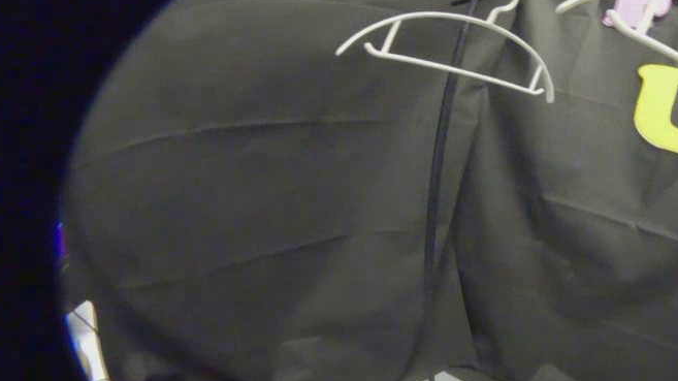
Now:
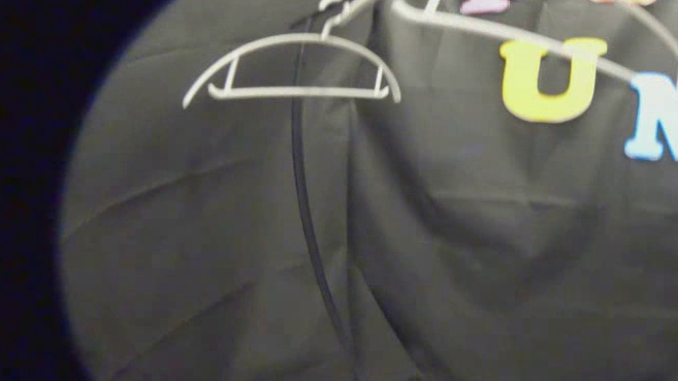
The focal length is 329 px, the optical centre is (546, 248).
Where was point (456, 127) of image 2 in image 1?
[586, 138]
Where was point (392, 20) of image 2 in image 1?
[541, 19]
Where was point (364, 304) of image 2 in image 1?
[447, 284]
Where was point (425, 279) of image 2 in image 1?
[515, 276]
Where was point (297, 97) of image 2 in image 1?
[452, 75]
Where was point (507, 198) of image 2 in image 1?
[619, 218]
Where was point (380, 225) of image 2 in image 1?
[487, 215]
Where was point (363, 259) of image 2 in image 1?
[460, 243]
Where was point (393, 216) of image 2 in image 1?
[502, 209]
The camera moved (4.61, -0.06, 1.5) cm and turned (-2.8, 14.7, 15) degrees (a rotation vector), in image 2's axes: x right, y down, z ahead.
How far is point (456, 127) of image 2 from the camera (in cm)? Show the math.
In image 1: (586, 138)
Lens distortion: too large to triangulate
Depth by eye ≈ 93.3 cm
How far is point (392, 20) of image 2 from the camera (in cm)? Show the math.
In image 1: (541, 19)
Lens distortion: too large to triangulate
Depth by eye ≈ 87.9 cm
